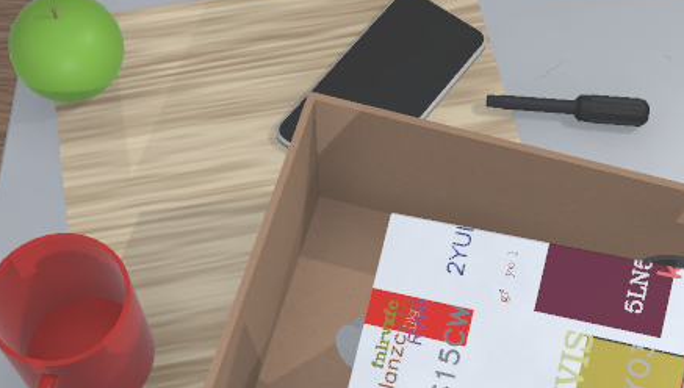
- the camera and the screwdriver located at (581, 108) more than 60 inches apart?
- no
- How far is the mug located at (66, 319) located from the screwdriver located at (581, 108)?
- approximately 14.1 inches
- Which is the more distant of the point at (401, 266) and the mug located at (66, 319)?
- the mug located at (66, 319)
